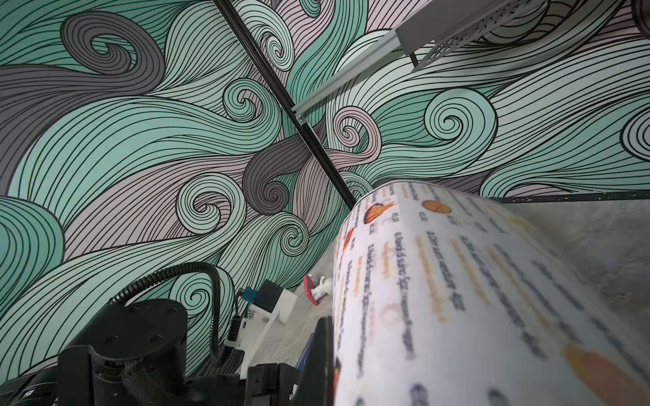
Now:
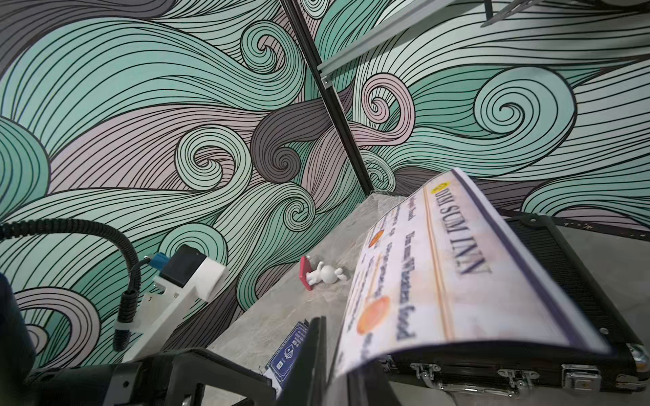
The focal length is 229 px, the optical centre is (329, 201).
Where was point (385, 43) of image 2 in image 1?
[346, 83]
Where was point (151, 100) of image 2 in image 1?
[150, 162]
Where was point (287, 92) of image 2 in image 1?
[269, 134]
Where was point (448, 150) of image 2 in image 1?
[412, 159]
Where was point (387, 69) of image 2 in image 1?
[351, 103]
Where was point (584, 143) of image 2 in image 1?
[508, 137]
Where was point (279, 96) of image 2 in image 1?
[262, 139]
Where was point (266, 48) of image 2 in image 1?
[245, 100]
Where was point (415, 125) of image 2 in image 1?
[382, 143]
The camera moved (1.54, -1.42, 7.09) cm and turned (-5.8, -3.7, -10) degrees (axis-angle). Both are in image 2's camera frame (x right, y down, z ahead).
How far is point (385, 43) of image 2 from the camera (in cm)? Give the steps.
Same point in image 1: (346, 83)
Lens distortion: small, but non-square pixels can throw off triangulation
Depth by eye ≈ 50.1 cm
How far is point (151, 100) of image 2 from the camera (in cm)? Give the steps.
Same point in image 1: (150, 162)
Lens distortion: small, but non-square pixels can throw off triangulation
Depth by eye ≈ 49.3 cm
